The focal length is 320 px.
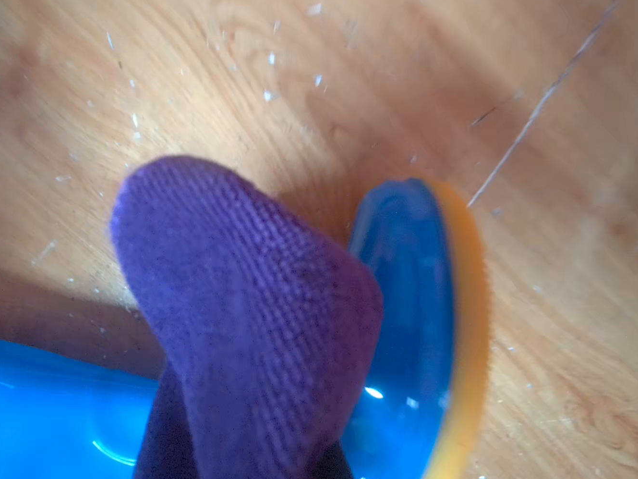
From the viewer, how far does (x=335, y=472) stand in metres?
0.07

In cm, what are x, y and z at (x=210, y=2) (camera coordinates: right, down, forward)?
(-5.4, -11.0, 15.2)

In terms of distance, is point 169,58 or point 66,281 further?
point 66,281

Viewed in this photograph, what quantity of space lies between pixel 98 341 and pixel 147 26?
17.5 centimetres

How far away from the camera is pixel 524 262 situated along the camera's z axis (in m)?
0.17

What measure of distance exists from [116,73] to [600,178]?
0.813 feet

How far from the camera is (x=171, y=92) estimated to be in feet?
0.54

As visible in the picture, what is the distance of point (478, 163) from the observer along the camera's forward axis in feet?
0.54

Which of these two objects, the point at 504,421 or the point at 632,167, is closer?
the point at 632,167

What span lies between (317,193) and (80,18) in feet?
0.50

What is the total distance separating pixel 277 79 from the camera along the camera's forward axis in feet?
0.52

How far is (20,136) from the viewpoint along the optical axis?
0.563 feet

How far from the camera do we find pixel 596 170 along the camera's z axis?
0.16 m

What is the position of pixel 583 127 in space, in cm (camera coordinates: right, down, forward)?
(12.0, -4.9, 15.9)

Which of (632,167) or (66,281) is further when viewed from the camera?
(66,281)

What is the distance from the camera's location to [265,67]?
0.16m

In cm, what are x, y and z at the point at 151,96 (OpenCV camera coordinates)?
(-9.1, -7.2, 16.4)

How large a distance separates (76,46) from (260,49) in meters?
0.10

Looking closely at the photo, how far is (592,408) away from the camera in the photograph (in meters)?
0.19

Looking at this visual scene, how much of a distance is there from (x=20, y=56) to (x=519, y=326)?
1.005 ft

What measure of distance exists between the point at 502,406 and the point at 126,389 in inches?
8.33
